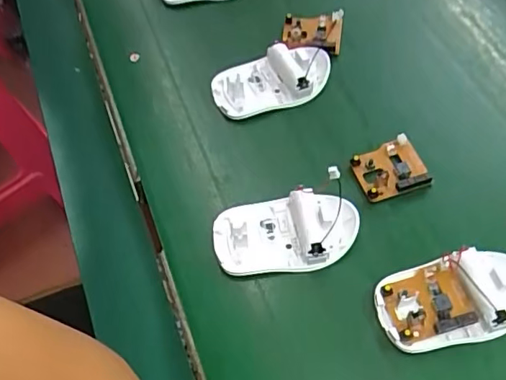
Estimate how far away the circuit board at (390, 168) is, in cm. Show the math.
Edge pixels: (358, 185), (419, 156)
True size ≈ 4.9 cm
Size in pixels = √((419 - 358)² + (185 - 156)²) = 68 px
Focal length ≈ 530 px
Distance from the camera = focal length × true size / size in pixels = 530 × 4.9 / 68 = 38.2 cm
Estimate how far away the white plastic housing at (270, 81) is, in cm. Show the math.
Edge pixels: (211, 92), (331, 63)
True size ≈ 10.0 cm
Size in pixels = √((331 - 211)² + (92 - 63)²) = 123 px
Distance from the camera = focal length × true size / size in pixels = 530 × 10.0 / 123 = 43.1 cm
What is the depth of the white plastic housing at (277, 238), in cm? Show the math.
Edge pixels: (212, 237), (359, 227)
True size ≈ 10.0 cm
Size in pixels = √((359 - 212)² + (237 - 227)²) = 147 px
Distance from the camera = focal length × true size / size in pixels = 530 × 10.0 / 147 = 36.1 cm
